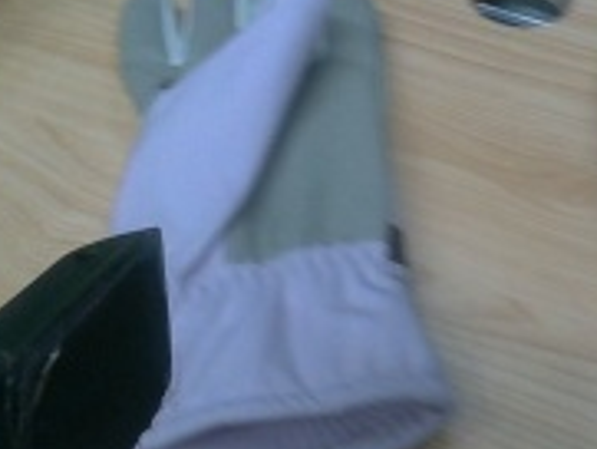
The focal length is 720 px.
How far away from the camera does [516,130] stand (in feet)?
0.954

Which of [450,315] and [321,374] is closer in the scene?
[321,374]

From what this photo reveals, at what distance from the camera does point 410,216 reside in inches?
10.75

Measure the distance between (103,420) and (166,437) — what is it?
0.129m

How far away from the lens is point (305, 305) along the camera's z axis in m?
0.220

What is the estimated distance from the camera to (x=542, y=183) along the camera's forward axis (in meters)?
0.273

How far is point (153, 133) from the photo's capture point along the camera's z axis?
0.890 feet

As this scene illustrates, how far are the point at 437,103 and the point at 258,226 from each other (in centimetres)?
10.8

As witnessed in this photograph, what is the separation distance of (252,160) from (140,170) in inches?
1.61

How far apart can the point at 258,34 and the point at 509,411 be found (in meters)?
0.162

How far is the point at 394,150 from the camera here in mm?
294

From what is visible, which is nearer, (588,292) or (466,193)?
(588,292)

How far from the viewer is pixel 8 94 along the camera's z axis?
1.139 feet

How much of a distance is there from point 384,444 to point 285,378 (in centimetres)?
3.8

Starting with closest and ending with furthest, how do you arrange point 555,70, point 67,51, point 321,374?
point 321,374 < point 555,70 < point 67,51

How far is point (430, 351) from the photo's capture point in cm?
20.7

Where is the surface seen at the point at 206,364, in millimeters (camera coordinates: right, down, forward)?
(-26, 40, 210)

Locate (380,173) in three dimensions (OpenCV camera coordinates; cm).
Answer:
(3.0, -1.8, 25.3)

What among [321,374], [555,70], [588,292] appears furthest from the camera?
[555,70]

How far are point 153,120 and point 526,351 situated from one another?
6.27 inches

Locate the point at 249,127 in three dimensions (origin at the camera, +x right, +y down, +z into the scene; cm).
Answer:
(-1.7, -3.4, 25.9)

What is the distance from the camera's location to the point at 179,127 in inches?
10.46
